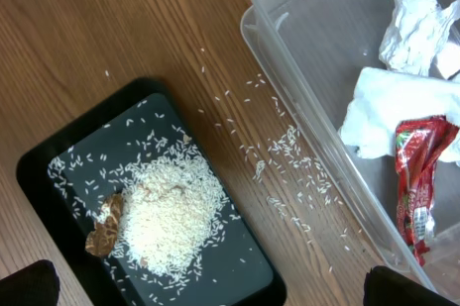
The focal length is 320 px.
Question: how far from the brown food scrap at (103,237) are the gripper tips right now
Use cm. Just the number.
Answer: 28.2

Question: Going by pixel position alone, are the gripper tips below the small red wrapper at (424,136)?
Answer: yes

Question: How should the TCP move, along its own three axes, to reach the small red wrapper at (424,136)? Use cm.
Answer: 19.5 to the right; 3.3 down; 20.7 forward

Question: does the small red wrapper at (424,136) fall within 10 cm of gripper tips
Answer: no

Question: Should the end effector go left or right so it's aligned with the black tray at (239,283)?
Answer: right

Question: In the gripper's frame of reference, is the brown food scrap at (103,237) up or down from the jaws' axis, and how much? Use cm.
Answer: 15.0 down

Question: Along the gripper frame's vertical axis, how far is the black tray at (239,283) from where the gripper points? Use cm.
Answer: 20.5 down

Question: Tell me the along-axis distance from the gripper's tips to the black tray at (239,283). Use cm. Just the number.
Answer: 19.5

